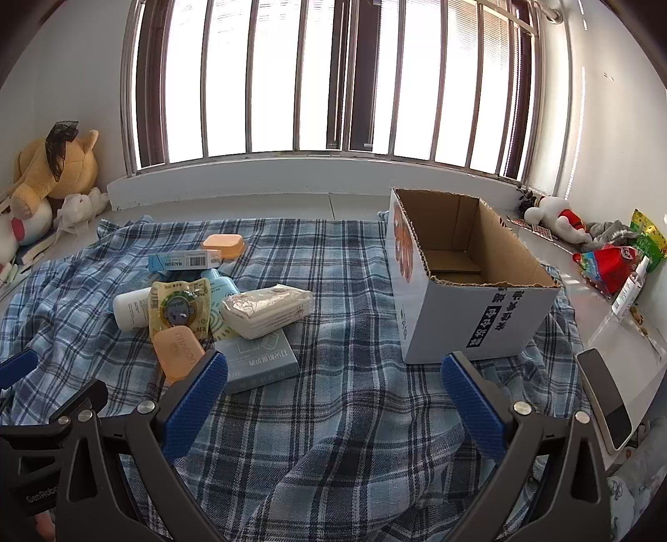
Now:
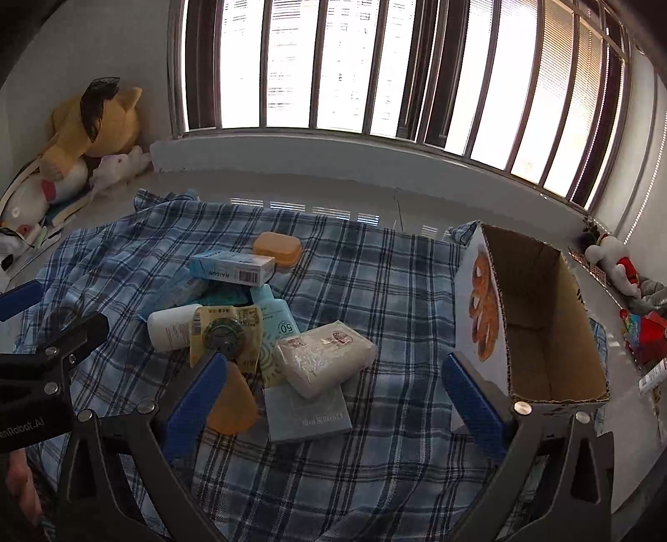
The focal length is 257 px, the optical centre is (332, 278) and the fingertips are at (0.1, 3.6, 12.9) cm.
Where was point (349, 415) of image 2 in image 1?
[295, 356]
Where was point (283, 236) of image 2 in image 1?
[227, 235]
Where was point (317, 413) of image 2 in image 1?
[262, 354]
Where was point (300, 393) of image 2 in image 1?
[244, 336]
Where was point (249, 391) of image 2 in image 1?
[201, 349]
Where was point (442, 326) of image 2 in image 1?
[377, 281]
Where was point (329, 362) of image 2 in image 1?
[268, 305]
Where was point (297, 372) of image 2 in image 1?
[238, 312]
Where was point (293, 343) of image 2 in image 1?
[235, 297]
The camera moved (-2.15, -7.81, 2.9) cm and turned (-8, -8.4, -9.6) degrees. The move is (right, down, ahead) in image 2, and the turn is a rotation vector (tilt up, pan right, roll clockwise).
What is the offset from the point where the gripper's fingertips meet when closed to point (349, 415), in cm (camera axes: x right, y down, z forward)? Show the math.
Match in image 1: (295, 356)
Lens distortion: too large to triangulate
Depth ≈ 17.7 cm
Right of the camera ≈ 1.3 cm
Down from the camera ≈ 10.4 cm
Offset = (right, down, depth) - fingertips = (1.3, 10.4, 17.7) - (0.1, 3.6, 12.9) = (1.2, 6.8, 4.8) cm
Between the fingers? no
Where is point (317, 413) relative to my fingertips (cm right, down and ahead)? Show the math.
Match in image 1: (262, 354)
Lens distortion: too large to triangulate
Depth ≈ 17.6 cm
Right of the camera ≈ -1.2 cm
Down from the camera ≈ 10.2 cm
Offset = (right, down, depth) - fingertips = (-1.2, 10.2, 17.6) - (0.1, 3.6, 12.9) = (-1.3, 6.6, 4.7) cm
Between the fingers? no
